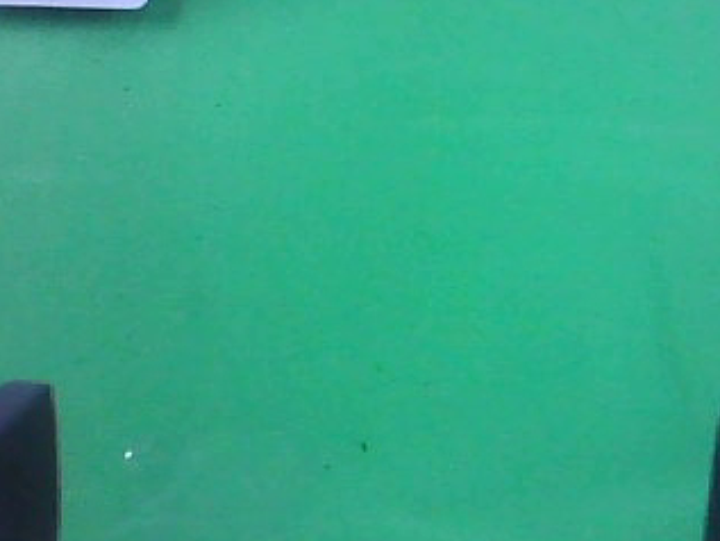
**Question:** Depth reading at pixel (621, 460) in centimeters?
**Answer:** 40.3

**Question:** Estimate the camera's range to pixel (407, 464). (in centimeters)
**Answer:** 40.4

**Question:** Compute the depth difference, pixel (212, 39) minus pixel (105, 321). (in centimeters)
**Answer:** 9.0

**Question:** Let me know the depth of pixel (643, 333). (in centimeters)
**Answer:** 43.3

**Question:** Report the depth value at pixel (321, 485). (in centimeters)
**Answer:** 40.1

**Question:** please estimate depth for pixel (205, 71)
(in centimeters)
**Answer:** 52.0

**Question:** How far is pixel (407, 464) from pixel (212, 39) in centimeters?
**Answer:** 23.5

